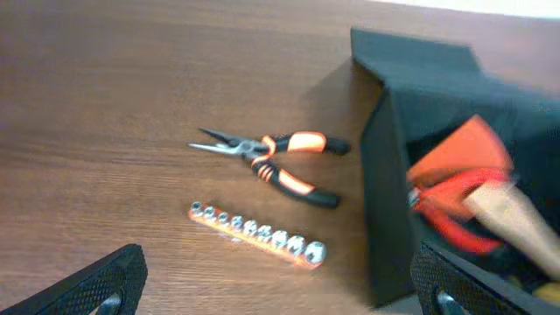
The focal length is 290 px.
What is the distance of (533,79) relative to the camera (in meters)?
0.436

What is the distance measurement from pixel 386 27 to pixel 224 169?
0.393 meters

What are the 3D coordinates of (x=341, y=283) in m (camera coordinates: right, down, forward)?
(0.051, 0.105, 0.237)

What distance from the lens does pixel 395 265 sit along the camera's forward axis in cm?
19.8

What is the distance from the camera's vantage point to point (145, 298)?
0.218 meters

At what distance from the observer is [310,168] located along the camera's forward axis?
302 millimetres

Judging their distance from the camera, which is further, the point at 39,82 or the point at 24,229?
the point at 39,82

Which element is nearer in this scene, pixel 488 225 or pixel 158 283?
pixel 158 283

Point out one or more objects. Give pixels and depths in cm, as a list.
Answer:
- rail (258, 234): 23.9 cm
- pliers (248, 148): 29.6 cm

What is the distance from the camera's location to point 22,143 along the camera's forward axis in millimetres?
291

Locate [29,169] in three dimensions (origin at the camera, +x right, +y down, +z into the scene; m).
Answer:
(-0.245, 0.011, 0.273)

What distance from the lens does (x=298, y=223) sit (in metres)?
0.265

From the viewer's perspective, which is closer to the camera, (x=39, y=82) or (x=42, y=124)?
(x=42, y=124)

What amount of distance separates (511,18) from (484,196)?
1.643 feet

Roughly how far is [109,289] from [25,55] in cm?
44.5

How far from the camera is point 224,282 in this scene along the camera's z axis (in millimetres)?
230

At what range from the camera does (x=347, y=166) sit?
30.8cm

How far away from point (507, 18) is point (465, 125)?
0.441 metres
